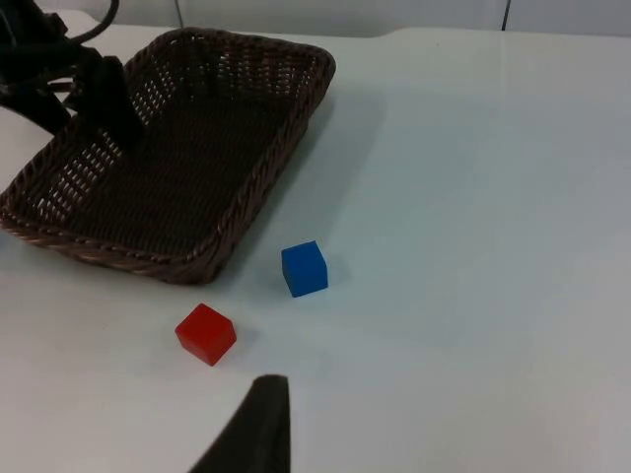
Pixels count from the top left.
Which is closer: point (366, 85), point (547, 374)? point (547, 374)
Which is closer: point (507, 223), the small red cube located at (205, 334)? small red cube located at (205, 334)
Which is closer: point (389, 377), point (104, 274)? point (389, 377)
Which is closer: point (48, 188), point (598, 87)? point (48, 188)
